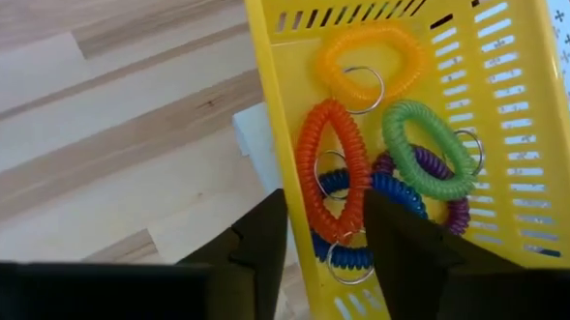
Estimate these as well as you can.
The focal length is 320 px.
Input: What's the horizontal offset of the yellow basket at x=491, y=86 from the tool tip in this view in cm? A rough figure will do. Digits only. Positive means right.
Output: 8
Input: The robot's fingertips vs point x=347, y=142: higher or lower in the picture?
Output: lower
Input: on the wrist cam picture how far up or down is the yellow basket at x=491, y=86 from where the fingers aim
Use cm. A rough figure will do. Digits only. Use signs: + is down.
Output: -3
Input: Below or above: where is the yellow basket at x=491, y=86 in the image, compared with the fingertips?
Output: above
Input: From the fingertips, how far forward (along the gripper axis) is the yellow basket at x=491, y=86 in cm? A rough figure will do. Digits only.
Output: 5
